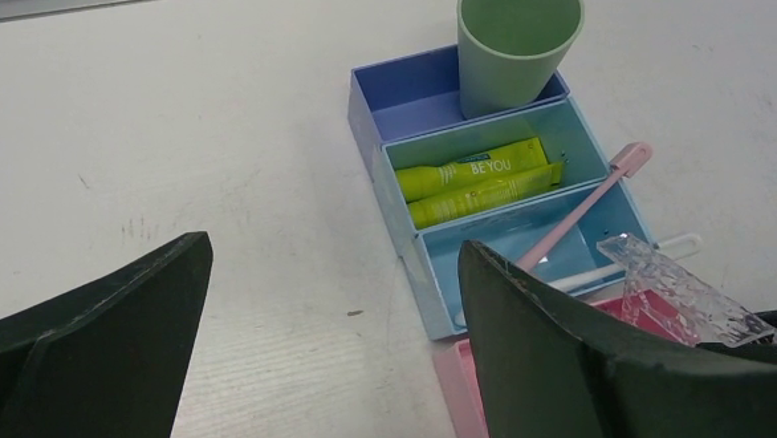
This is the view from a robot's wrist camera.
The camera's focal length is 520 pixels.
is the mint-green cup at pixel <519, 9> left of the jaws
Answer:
No
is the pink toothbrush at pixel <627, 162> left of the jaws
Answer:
No
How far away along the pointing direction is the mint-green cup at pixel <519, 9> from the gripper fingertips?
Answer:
Approx. 290 mm
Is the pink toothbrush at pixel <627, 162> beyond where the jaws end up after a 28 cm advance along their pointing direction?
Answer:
No
